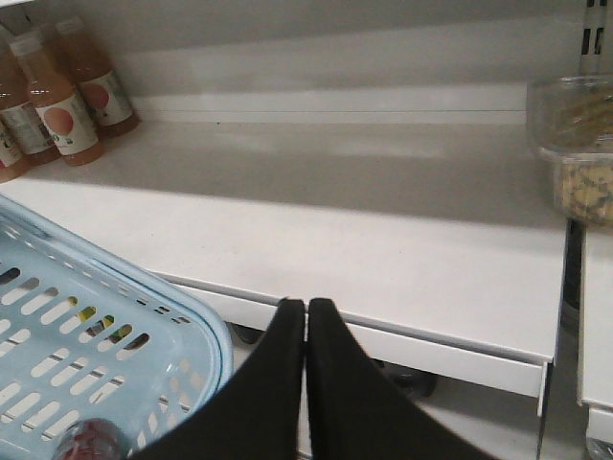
Please determine whether the surface at x=222, y=304 is closer to the camera than the surface at x=351, y=100. Reply YES or NO.

YES

please estimate depth for the surface at x=257, y=392
Roughly is fine. Reply in plain English.

The distance between the lens and the surface at x=257, y=392 is 8cm.

The surface at x=56, y=362 or the surface at x=230, y=216, farther from camera? Reply in plain English.

Comparing how far the surface at x=56, y=362 and the surface at x=230, y=216 are from the camera, the farther is the surface at x=230, y=216.

Can you tell me whether the surface at x=213, y=83 or the surface at x=397, y=346 is closer to the camera? Reply in plain English.

Checking the surface at x=213, y=83 against the surface at x=397, y=346, the one with less depth is the surface at x=397, y=346.

The surface at x=56, y=362 from the surface at x=351, y=100, distance? Roughly is fine. Reply in plain English.

distance from the surface at x=56, y=362 to the surface at x=351, y=100 is roughly 49cm

In three-dimensional space, how far apart are the surface at x=222, y=304 and the surface at x=257, y=392? Roughly is fine. Reply in plain English.

Measured in 3D, the distance from the surface at x=222, y=304 to the surface at x=257, y=392 is 39cm.

